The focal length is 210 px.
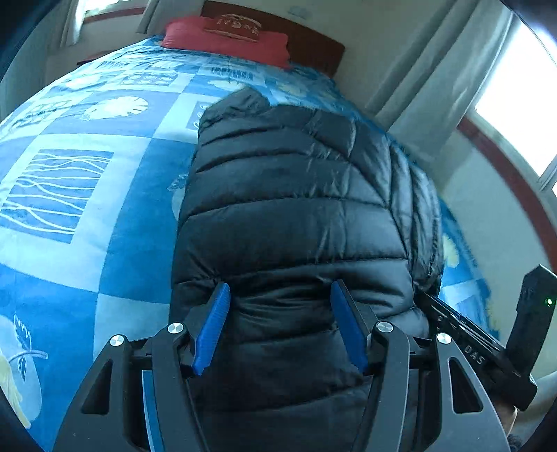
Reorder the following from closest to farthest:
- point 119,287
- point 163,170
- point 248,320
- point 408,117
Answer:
point 248,320, point 119,287, point 163,170, point 408,117

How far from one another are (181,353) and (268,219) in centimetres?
8.7

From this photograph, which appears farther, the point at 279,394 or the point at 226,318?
the point at 226,318

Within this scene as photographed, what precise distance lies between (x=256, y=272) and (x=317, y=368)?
0.208 ft

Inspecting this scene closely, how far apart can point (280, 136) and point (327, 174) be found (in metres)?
0.055

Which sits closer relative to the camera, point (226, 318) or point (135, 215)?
point (226, 318)

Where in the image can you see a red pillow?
[226,38]

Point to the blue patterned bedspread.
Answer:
(87, 195)

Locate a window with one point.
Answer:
[515, 97]

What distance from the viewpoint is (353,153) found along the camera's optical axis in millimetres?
164

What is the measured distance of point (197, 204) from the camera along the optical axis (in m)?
0.133

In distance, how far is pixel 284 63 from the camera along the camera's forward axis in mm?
1002

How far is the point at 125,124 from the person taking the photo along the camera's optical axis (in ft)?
0.787

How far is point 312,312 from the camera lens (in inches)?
4.34

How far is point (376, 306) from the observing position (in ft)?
0.398

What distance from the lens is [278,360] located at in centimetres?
9.7

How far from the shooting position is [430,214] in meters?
0.165

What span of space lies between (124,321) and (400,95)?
1.011 meters

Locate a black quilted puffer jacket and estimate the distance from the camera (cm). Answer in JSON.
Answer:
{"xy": [296, 216], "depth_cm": 12.8}

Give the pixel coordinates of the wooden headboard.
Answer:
[313, 42]

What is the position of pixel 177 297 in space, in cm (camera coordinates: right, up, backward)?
(-6.0, -3.8, -11.1)

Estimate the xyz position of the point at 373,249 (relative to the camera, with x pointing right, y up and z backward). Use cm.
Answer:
(6.1, -1.1, -13.0)
